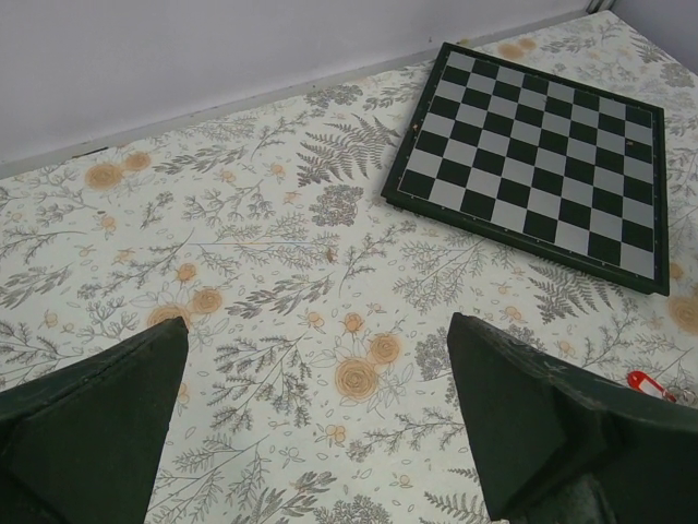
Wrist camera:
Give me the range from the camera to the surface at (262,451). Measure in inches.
15.1in
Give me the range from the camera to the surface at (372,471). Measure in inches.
15.3in
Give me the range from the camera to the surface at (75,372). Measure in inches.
3.5in
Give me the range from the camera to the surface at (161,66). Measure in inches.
20.7in
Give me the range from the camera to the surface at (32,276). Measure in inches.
17.2in
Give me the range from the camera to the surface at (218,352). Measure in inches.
16.7in
